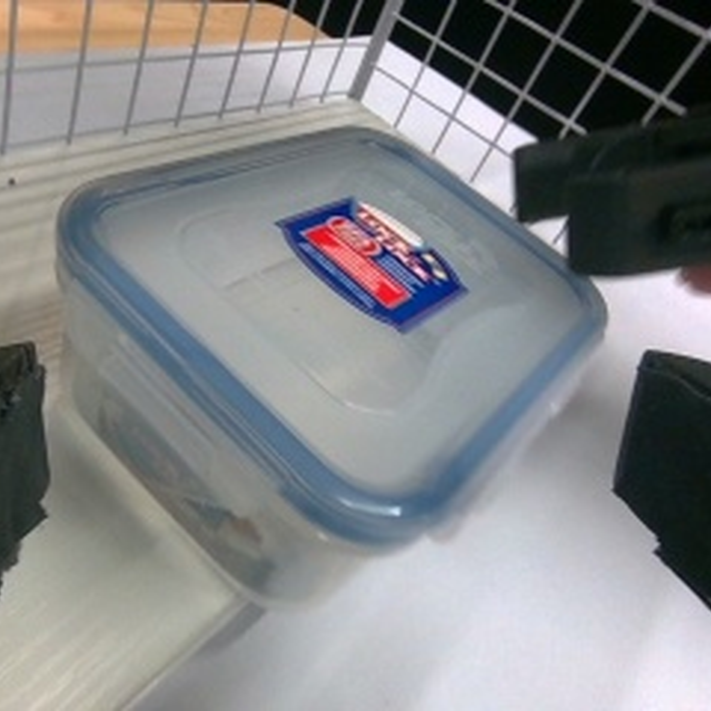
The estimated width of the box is 95 mm.
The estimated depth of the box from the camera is 123 mm.
